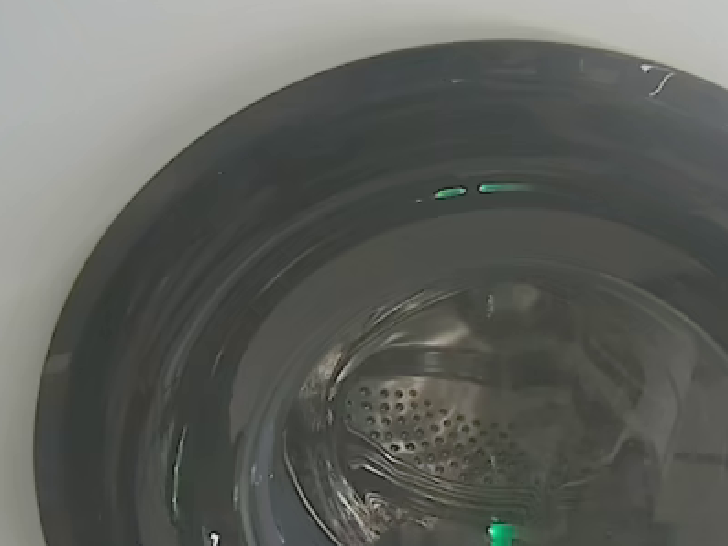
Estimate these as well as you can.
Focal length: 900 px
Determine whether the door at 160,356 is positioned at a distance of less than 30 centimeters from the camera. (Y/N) N.
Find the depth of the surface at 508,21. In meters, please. 0.405 meters.
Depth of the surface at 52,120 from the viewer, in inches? 17.8 inches.
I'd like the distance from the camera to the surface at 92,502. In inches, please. 18.8 inches.
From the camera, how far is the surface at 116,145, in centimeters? 45.0 centimeters.
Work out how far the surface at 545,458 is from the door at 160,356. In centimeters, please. 22.3 centimeters.
